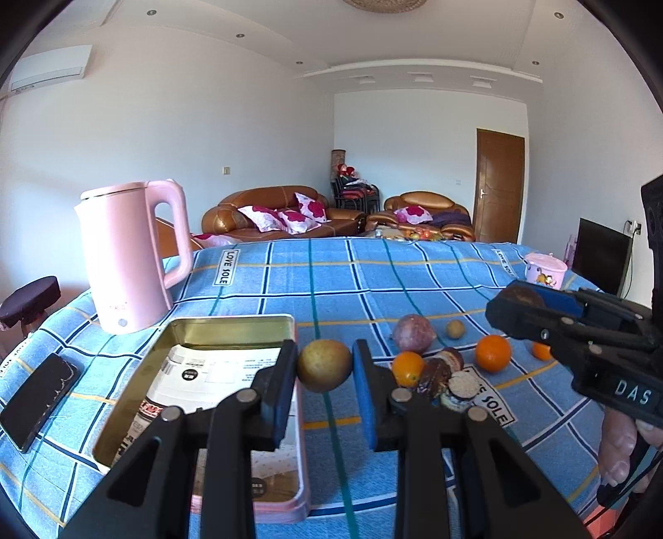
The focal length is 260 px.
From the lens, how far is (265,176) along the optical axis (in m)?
3.055

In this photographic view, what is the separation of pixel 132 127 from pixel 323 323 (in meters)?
2.449

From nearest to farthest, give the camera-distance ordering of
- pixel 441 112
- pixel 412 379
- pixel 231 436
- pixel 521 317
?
1. pixel 231 436
2. pixel 521 317
3. pixel 412 379
4. pixel 441 112

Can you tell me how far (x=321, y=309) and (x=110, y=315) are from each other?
328mm

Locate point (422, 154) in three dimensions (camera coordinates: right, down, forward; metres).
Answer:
(1.670, -2.204, 3.675)

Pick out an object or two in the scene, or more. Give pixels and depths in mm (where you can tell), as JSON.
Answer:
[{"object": "pink kettle", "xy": [133, 257], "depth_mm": 284}, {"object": "small tan fruit", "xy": [455, 328], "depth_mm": 295}, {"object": "round yellow-brown fruit", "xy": [324, 370], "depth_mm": 104}, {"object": "open pink tin", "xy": [232, 328], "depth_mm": 272}, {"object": "black phone", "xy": [39, 398]}, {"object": "purple fruit", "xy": [413, 334], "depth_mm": 257}]

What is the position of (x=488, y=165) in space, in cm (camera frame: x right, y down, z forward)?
(273.4, -197.3, 323.2)

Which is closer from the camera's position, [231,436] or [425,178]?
[231,436]

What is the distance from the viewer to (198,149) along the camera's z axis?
2112 mm

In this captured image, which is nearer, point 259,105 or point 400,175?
point 259,105

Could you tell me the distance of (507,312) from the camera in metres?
0.111

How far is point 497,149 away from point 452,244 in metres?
4.196

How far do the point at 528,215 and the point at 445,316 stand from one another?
439.0 centimetres

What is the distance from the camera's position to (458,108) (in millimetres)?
3077

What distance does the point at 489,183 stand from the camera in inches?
131.12

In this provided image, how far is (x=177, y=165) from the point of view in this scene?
6.454 ft

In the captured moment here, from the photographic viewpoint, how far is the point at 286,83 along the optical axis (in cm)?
287.0

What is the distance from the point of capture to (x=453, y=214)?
127.05 inches
